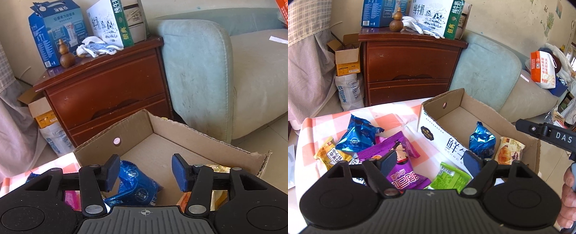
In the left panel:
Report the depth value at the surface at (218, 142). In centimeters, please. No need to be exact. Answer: 27 cm
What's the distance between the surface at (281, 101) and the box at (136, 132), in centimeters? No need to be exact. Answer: 54 cm
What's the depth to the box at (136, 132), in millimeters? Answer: 406 mm
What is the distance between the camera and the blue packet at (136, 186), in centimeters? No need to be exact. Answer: 22 cm
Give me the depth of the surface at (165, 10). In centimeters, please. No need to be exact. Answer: 89 cm
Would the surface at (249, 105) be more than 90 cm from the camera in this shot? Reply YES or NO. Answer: NO
